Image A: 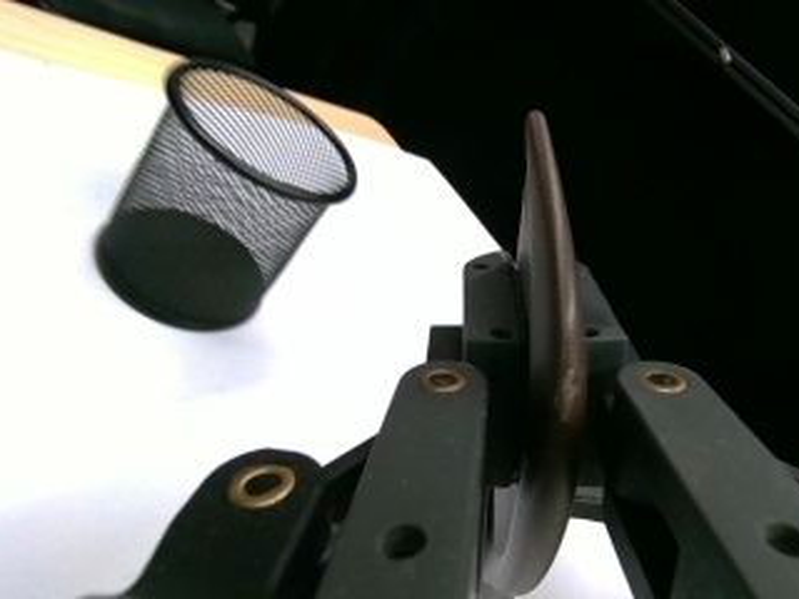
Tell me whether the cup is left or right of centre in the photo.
left
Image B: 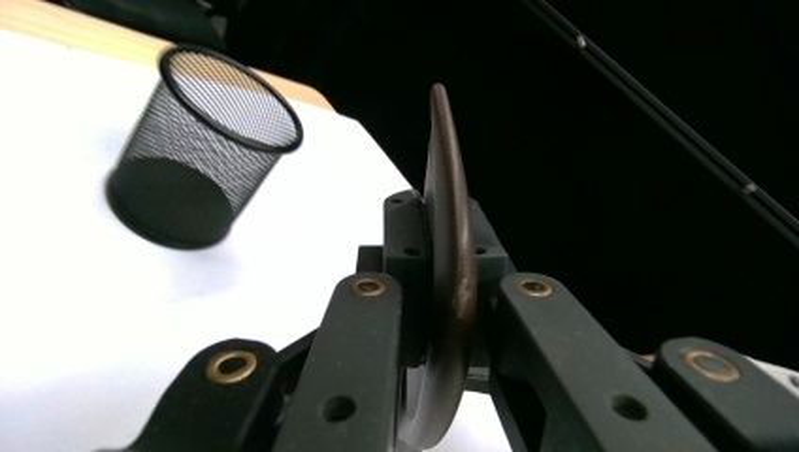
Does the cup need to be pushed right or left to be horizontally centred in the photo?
right
